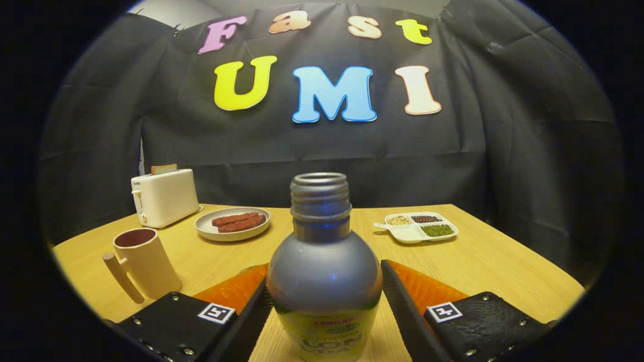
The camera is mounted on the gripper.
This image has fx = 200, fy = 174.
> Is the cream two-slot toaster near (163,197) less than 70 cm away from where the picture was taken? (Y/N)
Y
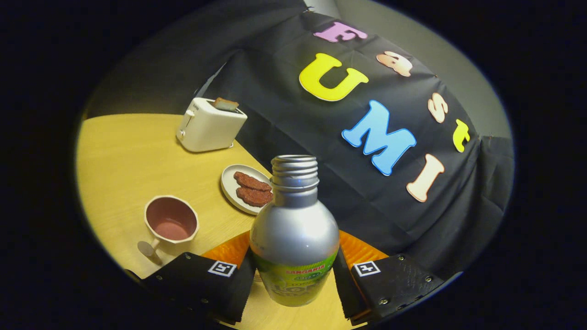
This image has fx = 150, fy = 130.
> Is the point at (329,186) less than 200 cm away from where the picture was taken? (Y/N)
Y
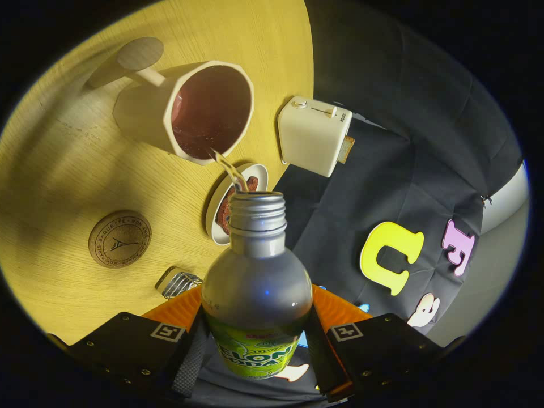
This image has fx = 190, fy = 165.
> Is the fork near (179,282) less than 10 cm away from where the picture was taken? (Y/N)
N
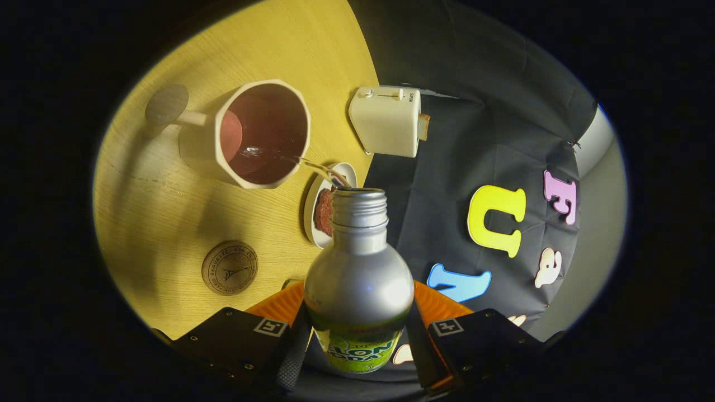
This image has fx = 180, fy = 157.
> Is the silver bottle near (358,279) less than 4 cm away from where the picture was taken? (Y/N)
N
